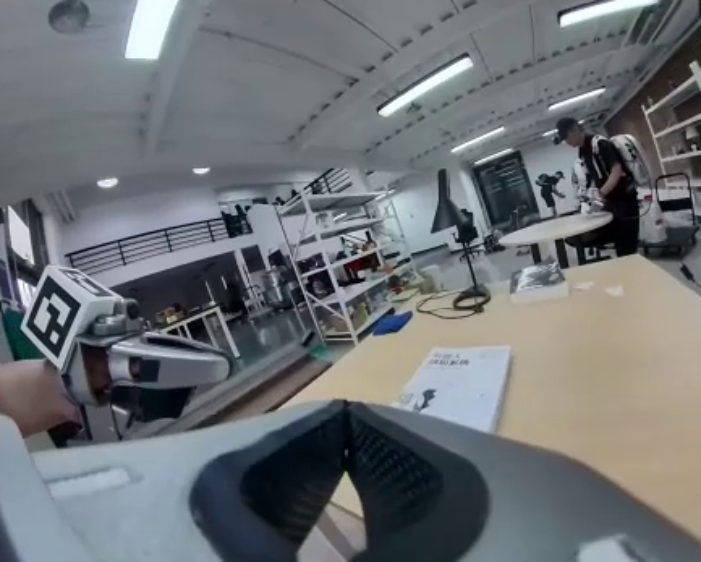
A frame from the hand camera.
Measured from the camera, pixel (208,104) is 1.8 m away.
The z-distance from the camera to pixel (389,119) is 3.3 m.
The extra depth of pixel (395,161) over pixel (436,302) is 4.3 m.
